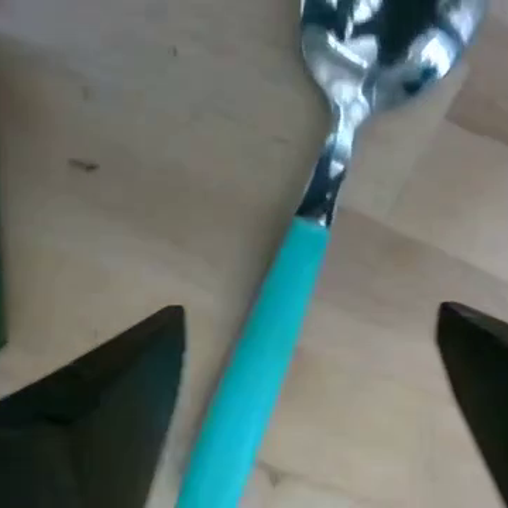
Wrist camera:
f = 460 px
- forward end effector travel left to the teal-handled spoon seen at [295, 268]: 1.0 cm
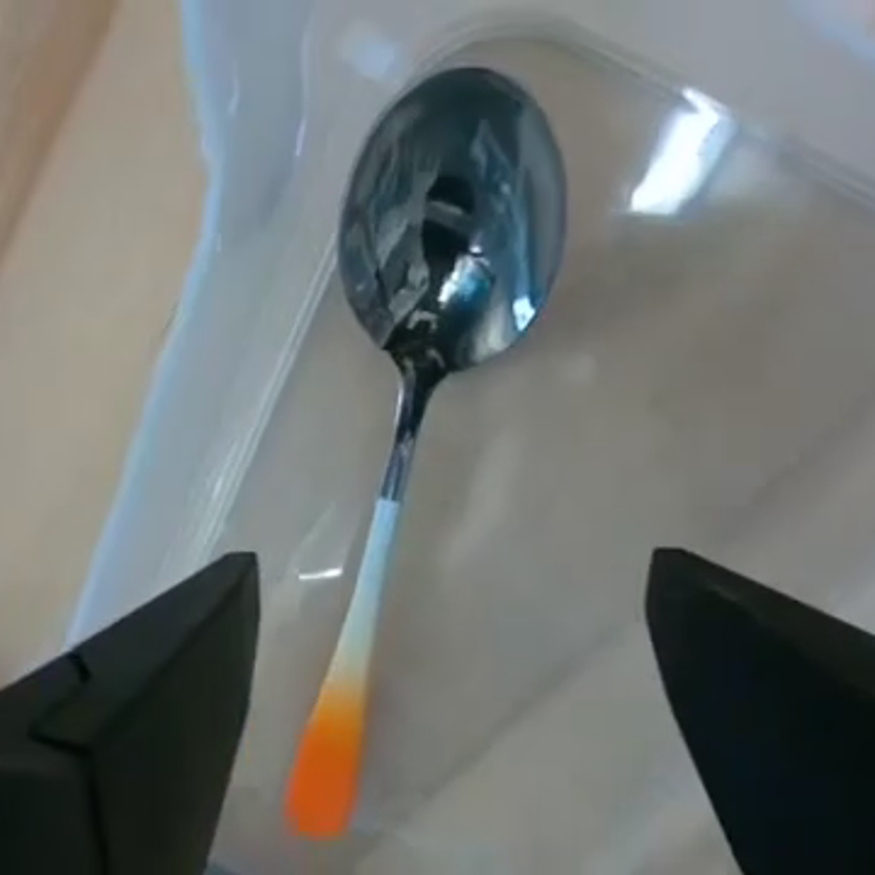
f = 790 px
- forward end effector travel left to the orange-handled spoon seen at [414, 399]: 3.3 cm
